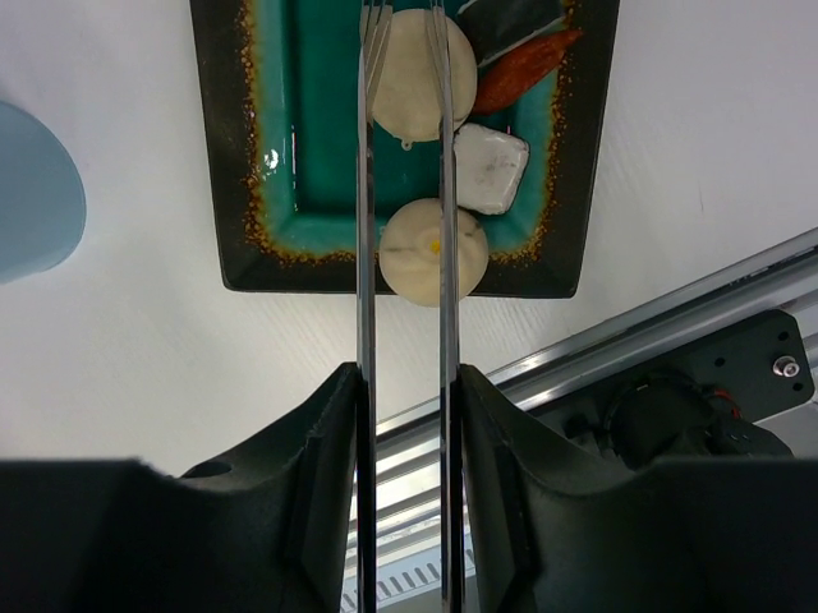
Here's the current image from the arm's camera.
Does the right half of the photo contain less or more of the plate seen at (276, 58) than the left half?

Less.

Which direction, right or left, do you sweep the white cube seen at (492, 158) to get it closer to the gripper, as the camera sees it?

Left.

